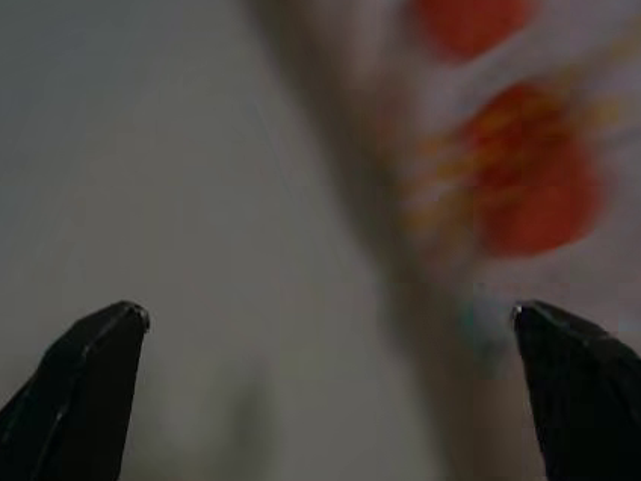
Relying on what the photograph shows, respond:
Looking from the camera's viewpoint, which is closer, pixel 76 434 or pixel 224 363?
pixel 76 434

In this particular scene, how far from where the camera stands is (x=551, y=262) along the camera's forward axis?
216 millimetres

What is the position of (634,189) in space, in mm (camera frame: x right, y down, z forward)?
(102, -16, 207)

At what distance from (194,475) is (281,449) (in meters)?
0.045

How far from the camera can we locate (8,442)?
0.230 feet

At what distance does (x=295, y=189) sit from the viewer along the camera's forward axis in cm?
36.2

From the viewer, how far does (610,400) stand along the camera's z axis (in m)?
0.083

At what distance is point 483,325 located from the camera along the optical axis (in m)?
0.231

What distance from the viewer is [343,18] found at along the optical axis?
11.45 inches

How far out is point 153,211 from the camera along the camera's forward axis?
364 millimetres

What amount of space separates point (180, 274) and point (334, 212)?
0.308ft

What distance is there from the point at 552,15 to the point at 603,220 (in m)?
0.080

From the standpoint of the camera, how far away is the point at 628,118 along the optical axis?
213mm

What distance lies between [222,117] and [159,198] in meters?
0.067

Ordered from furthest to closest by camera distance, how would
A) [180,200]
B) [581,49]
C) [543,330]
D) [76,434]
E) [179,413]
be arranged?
[180,200] → [179,413] → [581,49] → [543,330] → [76,434]

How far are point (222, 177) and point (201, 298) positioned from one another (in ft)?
0.255

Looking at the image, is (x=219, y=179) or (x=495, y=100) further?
(x=219, y=179)

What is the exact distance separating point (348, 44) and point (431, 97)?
0.061 metres

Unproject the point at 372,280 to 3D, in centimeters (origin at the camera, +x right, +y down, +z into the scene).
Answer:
(2.7, 2.1, 33.3)

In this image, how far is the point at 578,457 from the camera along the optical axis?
0.296 feet

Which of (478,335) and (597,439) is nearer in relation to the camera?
(597,439)

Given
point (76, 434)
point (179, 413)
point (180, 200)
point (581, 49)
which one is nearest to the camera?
point (76, 434)

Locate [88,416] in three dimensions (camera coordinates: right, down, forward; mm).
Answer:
(-32, 24, 81)
